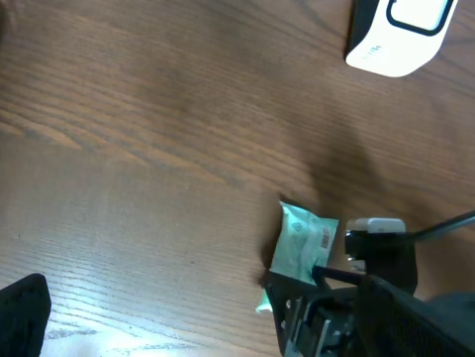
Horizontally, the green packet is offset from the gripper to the right.
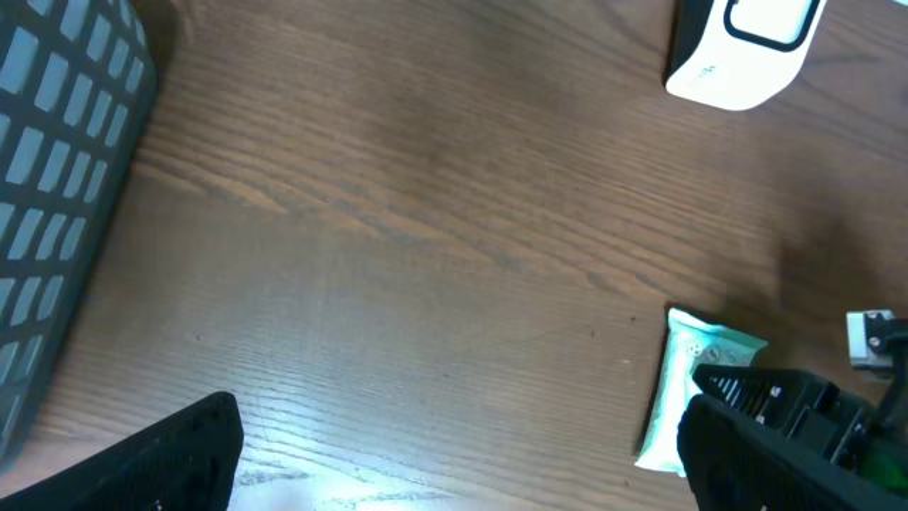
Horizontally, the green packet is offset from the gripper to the right.
